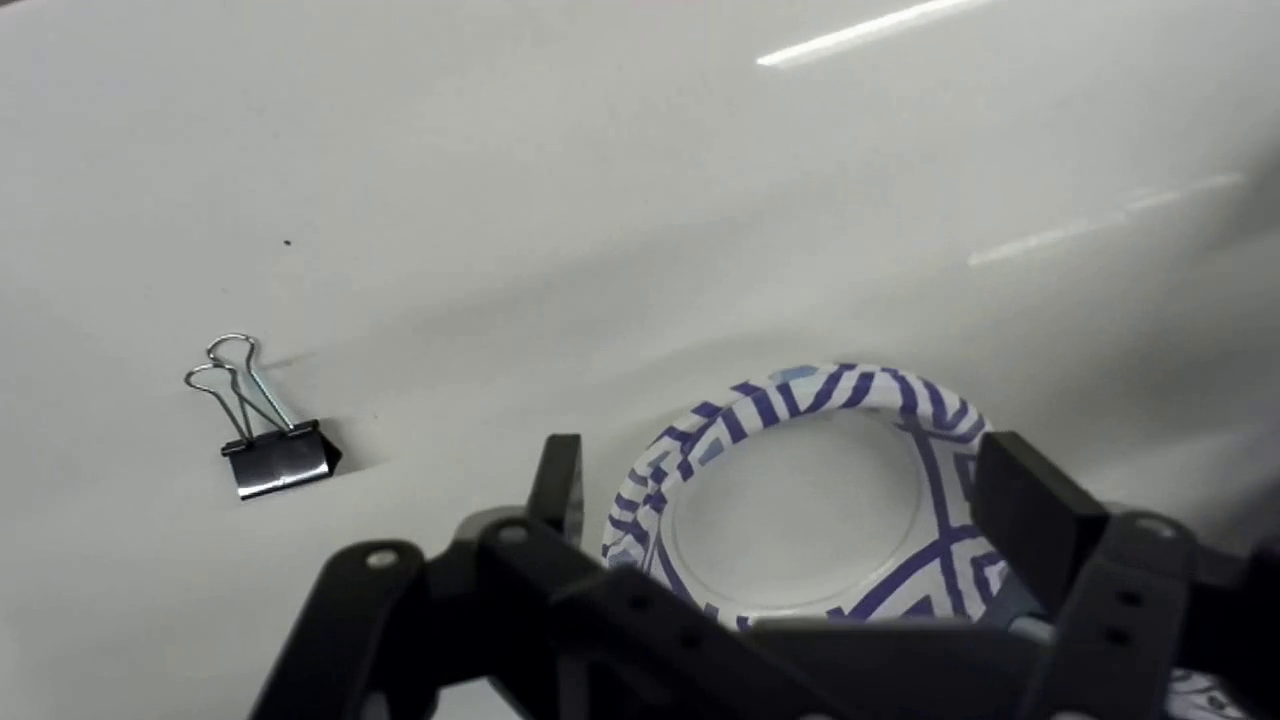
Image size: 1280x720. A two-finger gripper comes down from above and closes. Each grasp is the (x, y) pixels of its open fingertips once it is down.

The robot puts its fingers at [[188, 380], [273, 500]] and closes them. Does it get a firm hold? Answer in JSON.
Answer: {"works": true}

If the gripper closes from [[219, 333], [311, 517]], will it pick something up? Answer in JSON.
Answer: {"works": true}

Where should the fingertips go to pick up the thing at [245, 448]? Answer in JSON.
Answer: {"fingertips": [[193, 386], [366, 475]]}

